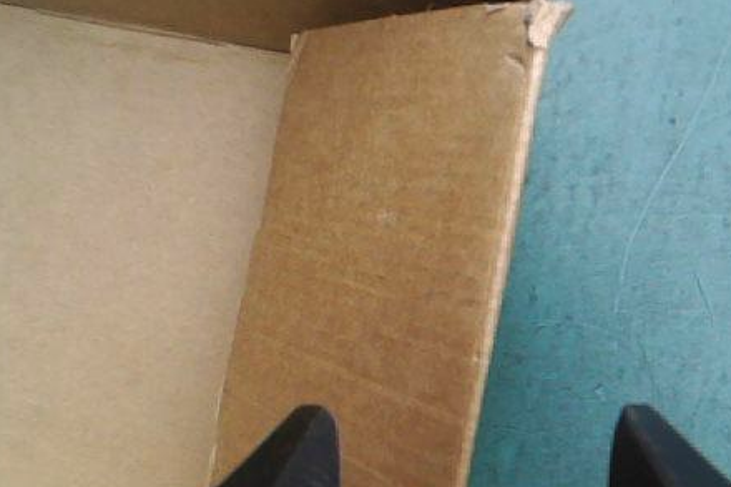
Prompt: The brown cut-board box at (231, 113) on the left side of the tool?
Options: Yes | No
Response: Yes

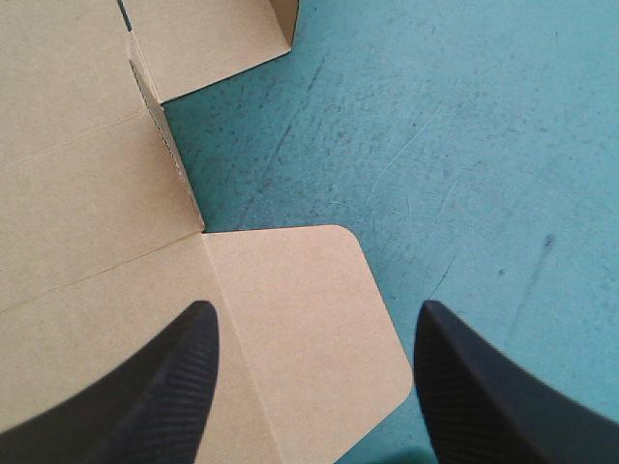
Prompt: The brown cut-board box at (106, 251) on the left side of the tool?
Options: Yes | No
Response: Yes

